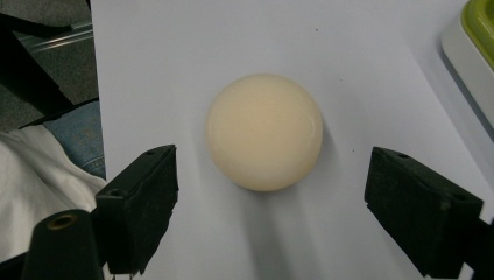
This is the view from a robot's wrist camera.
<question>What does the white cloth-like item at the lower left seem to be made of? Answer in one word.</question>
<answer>fabric</answer>
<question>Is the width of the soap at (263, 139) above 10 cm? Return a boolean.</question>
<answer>false</answer>
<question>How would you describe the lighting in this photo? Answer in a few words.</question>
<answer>Somewhat dim, with soft shadows</answer>
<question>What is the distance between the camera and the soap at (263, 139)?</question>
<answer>The distance between the camera and the soap at (263, 139) comes out to 12.8 cm.</answer>
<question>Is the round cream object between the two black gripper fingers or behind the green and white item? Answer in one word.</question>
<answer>between</answer>
